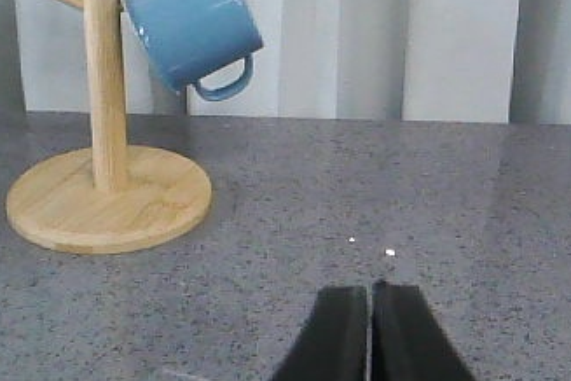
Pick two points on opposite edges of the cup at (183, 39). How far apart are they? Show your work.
Physical size ≈ 6.5 cm
Opposite edges: (149, 55), (248, 10)
Apparent size = √((248 − 149)² + (55 − 10)²) = 109 px
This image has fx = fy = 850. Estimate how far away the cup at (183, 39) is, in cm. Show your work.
Depth = focal length × physical size ÷ apparent size = 850 × 6.5 ÷ 109 = 50.7 cm
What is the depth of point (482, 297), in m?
0.520
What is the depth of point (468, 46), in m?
0.726
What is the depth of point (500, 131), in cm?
74.9
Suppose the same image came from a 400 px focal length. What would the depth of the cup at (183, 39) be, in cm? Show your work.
Depth = focal length × physical size ÷ apparent size = 400 × 6.5 ÷ 109 = 23.9 cm
